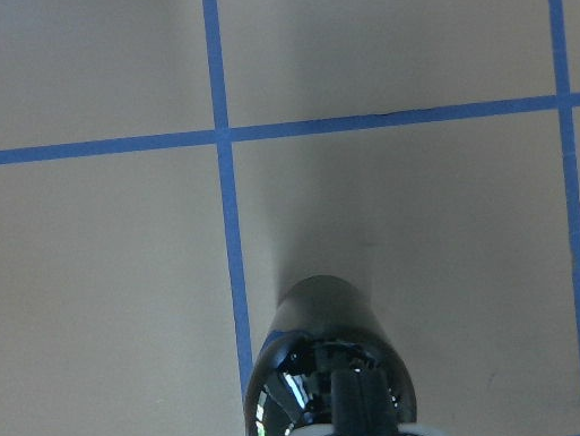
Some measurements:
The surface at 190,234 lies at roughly 14.6 in from the camera.
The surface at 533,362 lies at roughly 14.3 in from the camera.
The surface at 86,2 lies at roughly 14.5 in from the camera.
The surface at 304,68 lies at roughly 14.3 in from the camera.
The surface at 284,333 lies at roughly 9.3 in from the camera.
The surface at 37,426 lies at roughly 14.9 in from the camera.
